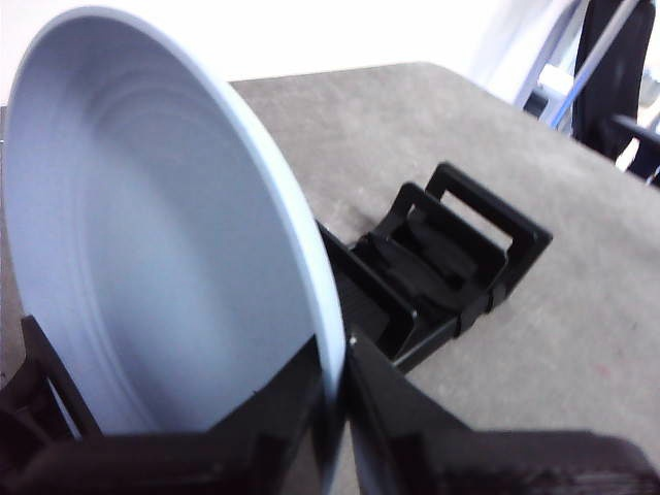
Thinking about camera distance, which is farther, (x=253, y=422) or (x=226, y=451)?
(x=253, y=422)

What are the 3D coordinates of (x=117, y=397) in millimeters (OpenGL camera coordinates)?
(-97, -65, -206)

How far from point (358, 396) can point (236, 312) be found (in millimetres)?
74

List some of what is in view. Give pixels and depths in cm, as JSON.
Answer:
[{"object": "rack", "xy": [455, 257], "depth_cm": 38.7}, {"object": "blue plate", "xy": [154, 237], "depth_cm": 17.9}]

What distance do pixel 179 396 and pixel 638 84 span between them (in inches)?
71.12

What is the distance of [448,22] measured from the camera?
897 millimetres

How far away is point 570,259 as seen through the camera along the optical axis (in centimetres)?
51.6

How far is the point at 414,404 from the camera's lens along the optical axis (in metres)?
0.088

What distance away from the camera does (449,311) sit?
0.369 metres

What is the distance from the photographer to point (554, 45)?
137.1 cm

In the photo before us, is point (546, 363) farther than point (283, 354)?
Yes

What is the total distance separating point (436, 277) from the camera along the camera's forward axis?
392 millimetres

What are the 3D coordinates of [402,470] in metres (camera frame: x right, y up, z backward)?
(0.009, -0.031, -0.066)

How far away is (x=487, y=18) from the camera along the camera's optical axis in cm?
99.1

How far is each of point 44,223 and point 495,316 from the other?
1.140 ft

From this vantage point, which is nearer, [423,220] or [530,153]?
[423,220]

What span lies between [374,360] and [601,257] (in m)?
0.519

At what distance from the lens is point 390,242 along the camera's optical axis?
0.411 metres
